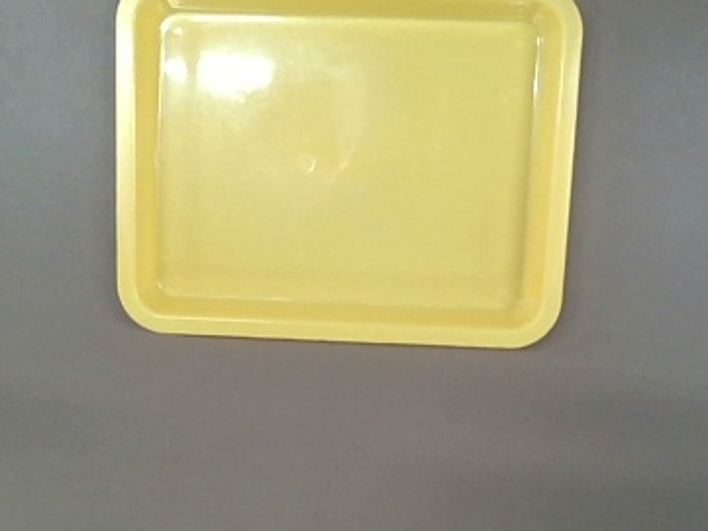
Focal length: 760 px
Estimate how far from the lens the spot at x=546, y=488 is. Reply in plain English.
Maybe 60.8 centimetres.

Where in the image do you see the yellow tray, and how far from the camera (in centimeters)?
x=350, y=159, 58.7 centimetres

